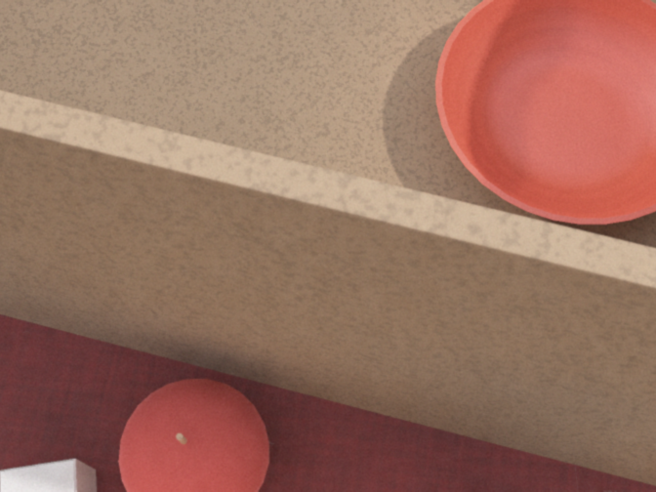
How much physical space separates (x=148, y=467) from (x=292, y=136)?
18.9 cm

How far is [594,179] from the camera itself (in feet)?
1.49

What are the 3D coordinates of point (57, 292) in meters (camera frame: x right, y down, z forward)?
(-0.109, 0.019, 0.371)

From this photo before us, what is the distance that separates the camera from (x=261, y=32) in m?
0.50

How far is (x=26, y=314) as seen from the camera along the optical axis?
0.43 m

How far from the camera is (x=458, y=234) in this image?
0.21m

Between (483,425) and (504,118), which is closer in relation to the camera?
(483,425)

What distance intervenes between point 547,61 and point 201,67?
0.18 metres

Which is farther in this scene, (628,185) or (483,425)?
(628,185)

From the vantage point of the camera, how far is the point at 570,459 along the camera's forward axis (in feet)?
1.32

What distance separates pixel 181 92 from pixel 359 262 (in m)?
0.27

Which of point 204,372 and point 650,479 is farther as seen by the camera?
point 204,372

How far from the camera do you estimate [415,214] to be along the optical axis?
8.57 inches

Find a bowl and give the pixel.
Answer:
[579,105]

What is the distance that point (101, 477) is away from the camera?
16.24 inches

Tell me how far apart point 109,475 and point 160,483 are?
0.209ft

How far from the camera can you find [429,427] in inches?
16.44

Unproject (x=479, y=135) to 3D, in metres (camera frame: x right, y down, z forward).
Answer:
(0.077, -0.056, 0.460)
